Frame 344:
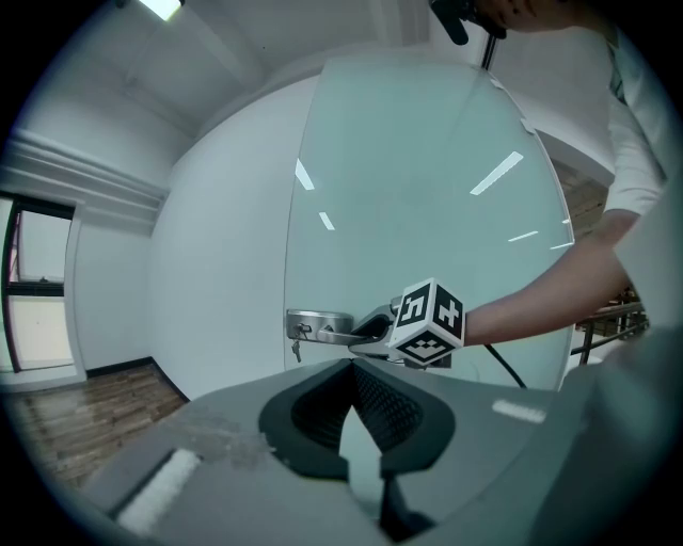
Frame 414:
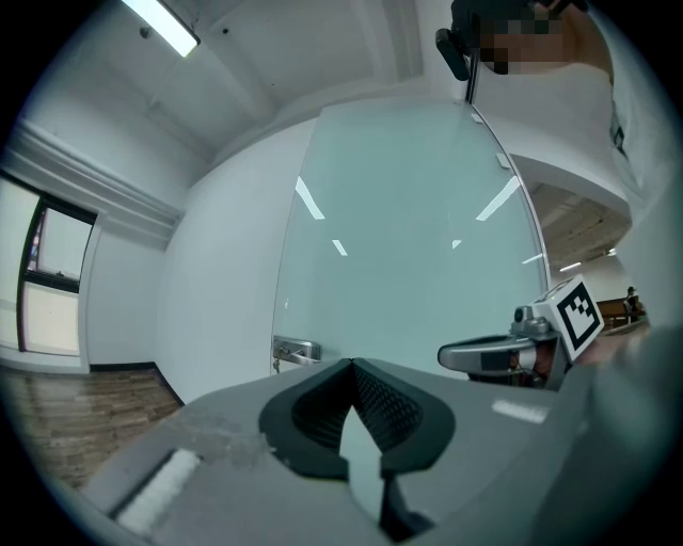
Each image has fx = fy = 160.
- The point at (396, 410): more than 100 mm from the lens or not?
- No
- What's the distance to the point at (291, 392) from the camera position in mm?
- ~61 mm
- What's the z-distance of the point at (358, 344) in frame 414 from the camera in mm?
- ~429 mm
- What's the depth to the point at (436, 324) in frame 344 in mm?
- ~163 mm
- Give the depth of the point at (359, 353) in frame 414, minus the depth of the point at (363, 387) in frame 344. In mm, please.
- 337 mm
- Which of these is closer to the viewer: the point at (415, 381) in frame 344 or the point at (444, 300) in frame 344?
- The point at (415, 381) in frame 344
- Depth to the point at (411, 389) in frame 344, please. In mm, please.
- ~62 mm
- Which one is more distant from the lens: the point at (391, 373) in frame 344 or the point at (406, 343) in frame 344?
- The point at (406, 343) in frame 344
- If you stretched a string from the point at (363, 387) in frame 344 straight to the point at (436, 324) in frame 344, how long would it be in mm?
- ~122 mm
